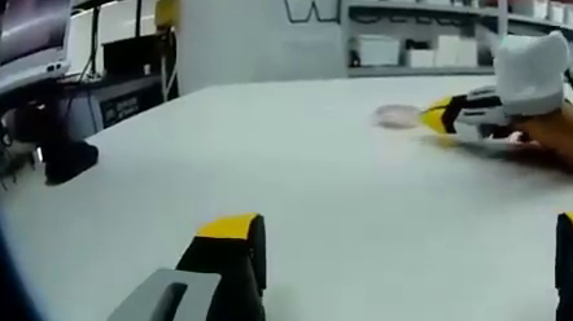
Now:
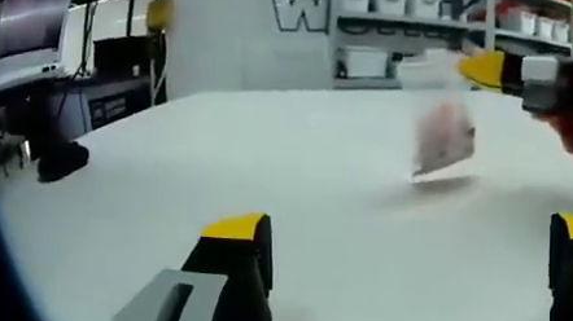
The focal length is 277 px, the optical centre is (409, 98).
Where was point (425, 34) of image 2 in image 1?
[438, 21]
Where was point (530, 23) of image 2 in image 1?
[543, 8]
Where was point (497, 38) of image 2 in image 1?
[509, 23]
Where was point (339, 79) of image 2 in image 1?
[352, 68]
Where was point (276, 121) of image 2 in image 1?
[293, 109]
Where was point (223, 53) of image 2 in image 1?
[234, 48]
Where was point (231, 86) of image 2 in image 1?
[243, 79]
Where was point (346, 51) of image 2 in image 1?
[359, 40]
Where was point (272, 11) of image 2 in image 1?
[282, 3]
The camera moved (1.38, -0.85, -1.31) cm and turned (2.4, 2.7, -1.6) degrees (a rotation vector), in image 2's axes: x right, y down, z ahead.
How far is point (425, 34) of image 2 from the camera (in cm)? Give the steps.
Match in image 1: (438, 21)
Lens distortion: small
Without the rotation = (438, 21) rotated by (-2.4, -2.7, 1.6) degrees = (427, 34)
Disparity in x = 427 - 425 = 2 px, too small to triangulate
Depth by eye ~ 309.8 cm
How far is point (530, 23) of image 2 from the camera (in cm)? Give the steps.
Match in image 1: (543, 8)
Lens distortion: too large to triangulate
Depth by eye ~ 295.8 cm
